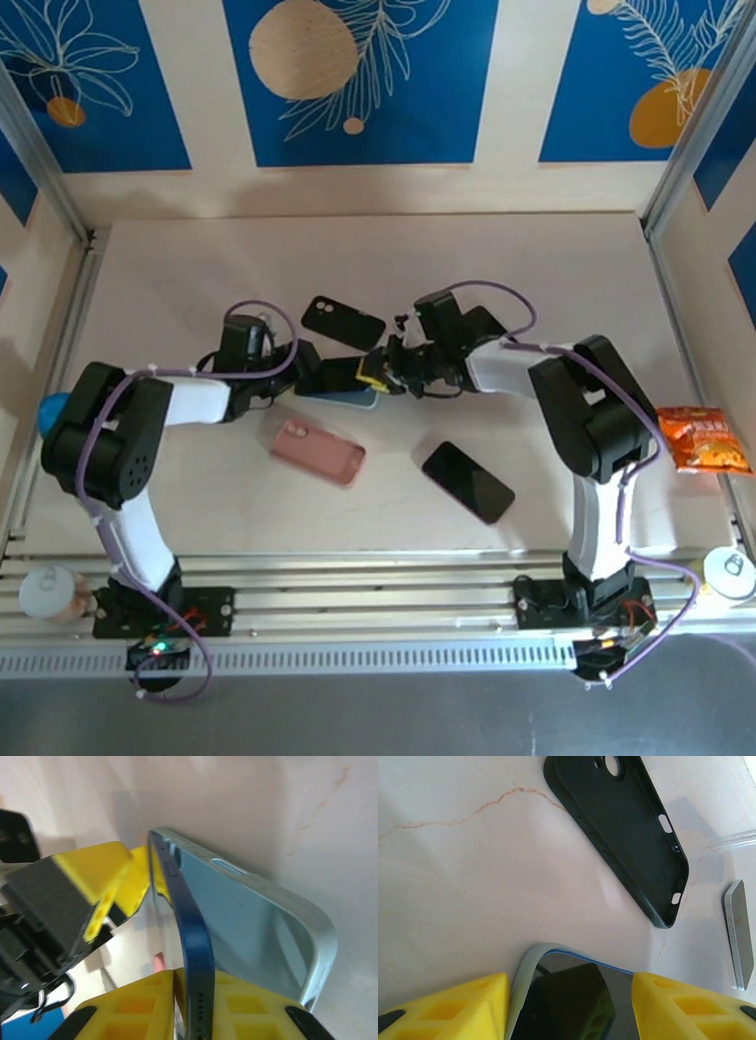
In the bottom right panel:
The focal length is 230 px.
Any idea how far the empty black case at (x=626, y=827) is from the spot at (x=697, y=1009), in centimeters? 11.9
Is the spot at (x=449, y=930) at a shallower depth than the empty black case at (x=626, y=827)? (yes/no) Yes.
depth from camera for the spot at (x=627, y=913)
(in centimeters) 15.9
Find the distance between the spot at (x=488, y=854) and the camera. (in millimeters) 96
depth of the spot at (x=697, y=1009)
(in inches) 2.8
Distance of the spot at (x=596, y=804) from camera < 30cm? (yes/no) Yes.
